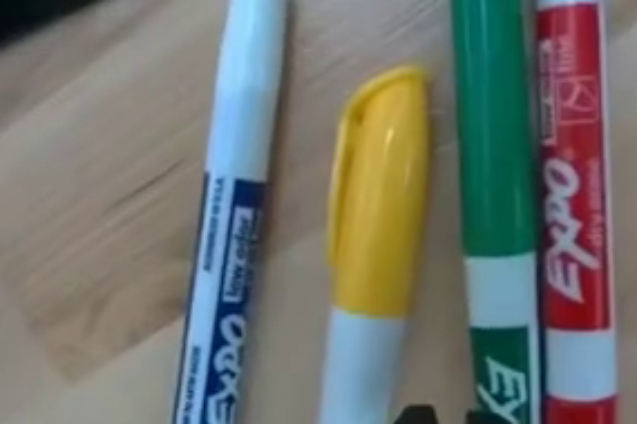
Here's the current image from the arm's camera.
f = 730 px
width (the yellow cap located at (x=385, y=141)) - 1.6 cm.
